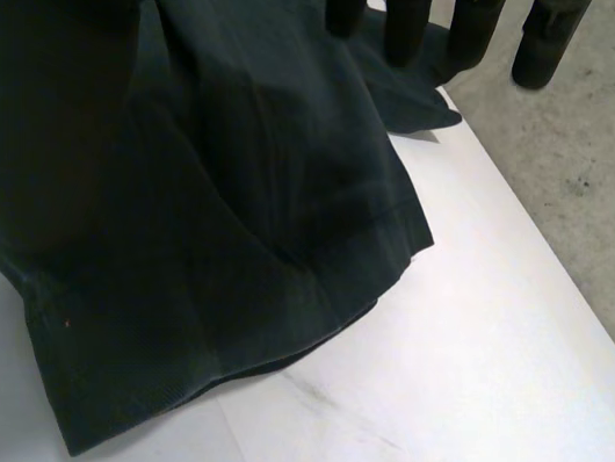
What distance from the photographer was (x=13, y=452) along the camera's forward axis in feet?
0.411

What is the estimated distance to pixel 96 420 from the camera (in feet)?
0.424

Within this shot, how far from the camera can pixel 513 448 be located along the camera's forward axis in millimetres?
263

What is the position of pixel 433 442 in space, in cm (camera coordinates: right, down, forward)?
(6.1, 10.2, 22.1)

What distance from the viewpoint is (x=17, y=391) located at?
0.431 ft

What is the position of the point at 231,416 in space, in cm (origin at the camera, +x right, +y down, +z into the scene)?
(-2.7, 6.5, 16.5)

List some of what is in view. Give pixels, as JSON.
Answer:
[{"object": "cloth", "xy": [215, 228]}]

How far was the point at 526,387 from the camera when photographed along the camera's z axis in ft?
1.027

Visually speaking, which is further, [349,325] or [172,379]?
[349,325]

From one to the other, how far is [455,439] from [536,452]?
0.280 feet

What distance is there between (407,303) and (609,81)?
45.4 centimetres

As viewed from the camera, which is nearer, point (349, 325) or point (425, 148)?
point (349, 325)

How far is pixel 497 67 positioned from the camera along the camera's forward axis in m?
0.600

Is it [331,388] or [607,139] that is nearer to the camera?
[331,388]

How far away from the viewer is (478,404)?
262 mm

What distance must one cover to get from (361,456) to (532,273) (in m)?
0.350

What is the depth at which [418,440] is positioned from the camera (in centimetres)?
21.5
